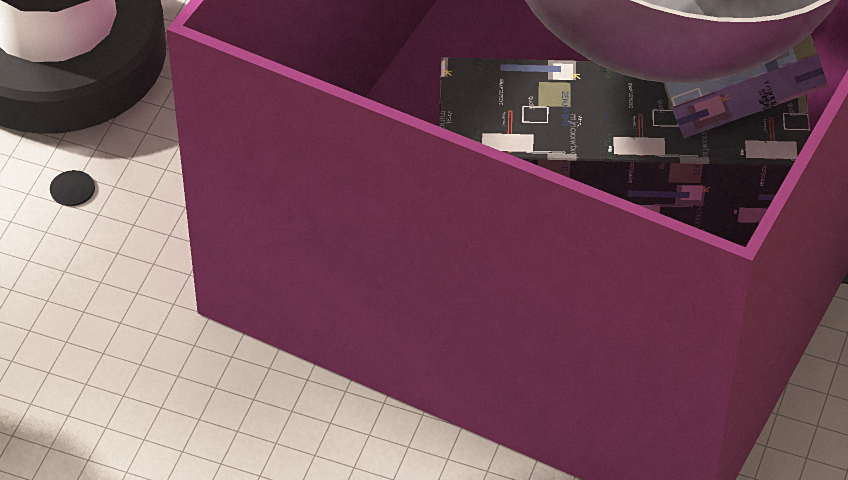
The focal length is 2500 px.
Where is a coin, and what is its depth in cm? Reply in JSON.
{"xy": [72, 188], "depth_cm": 140.5}
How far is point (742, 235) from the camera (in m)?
1.37
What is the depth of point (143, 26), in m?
1.44
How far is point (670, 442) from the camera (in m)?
1.22
